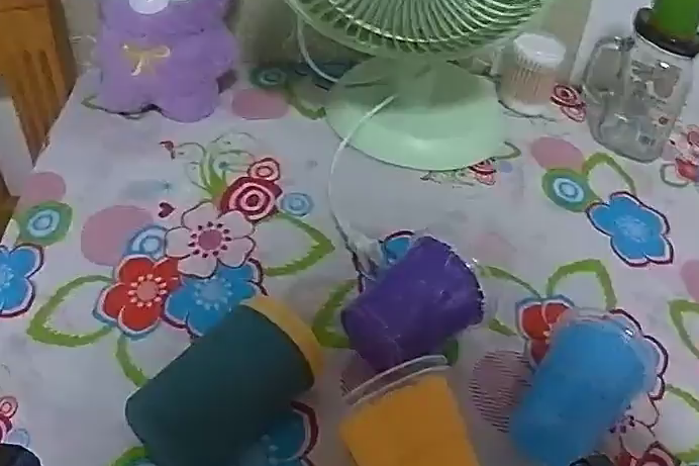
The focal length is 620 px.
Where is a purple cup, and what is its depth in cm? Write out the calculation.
Position in the image: (413, 299)
Opposite edges: (358, 355), (465, 260)
Span in the image = √((465 − 358)² + (355 − 260)²) = 143 px
True span ≈ 8.8 cm
Depth = focal length × true span / span in the image = 620 × 8.8 / 143 = 38.2 cm
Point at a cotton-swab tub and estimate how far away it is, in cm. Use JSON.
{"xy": [535, 71], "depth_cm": 55.8}
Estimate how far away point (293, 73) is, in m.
0.633
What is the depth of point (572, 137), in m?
0.575
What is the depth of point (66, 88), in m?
0.613
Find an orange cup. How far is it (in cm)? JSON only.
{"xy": [413, 451], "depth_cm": 30.6}
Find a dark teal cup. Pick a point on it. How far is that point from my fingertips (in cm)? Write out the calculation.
Where the fingertips would meet: at (295, 431), depth ≈ 13.1 cm
Dark teal cup: at (216, 399), depth ≈ 33.0 cm
Ahead = object depth − fingertip depth = 33.0 − 13.1 = 19.9 cm
Right of the fingertips ≈ -4.3 cm
Down from the fingertips ≈ 3.6 cm
Total distance = √(ahead² + right² + down²) = √(19.9² + (-4.3)² + 3.6²) = 20.7 cm
